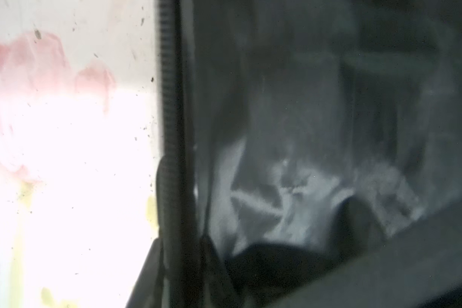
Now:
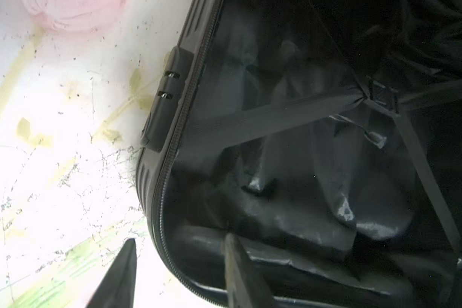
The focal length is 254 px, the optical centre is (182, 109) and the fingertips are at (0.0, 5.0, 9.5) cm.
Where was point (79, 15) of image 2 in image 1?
[61, 152]
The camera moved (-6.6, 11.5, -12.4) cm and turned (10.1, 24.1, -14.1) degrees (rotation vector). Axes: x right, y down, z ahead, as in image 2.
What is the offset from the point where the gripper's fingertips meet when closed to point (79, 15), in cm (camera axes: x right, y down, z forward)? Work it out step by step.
Match in image 1: (61, 152)
Lens distortion: small
Corrected for the turn = (61, 152) rotated by (-10.1, -24.1, 14.1) degrees = (-146, 165)
Shift in x = -146 - 79 = -225 px
Pixels from centre = -146 - 182 = -328 px
Depth = (focal length * move right - pixels from centre * move ahead) / shift = (254 * (-6.6) - (-328) * (-12.4)) / (-225) = (-1676.4 - 4067.2) / (-225) = -5743.6 / (-225) = 25.5 cm
Right of the camera: about -10.5 cm
Down from the camera: about -8.8 cm
From the fingertips = (right, down, depth) - fingertips = (-10.5, -8.8, 25.5) - (0.0, 5.0, 9.5) = (-10.5, -13.8, 16.0) cm
Between the fingers? no
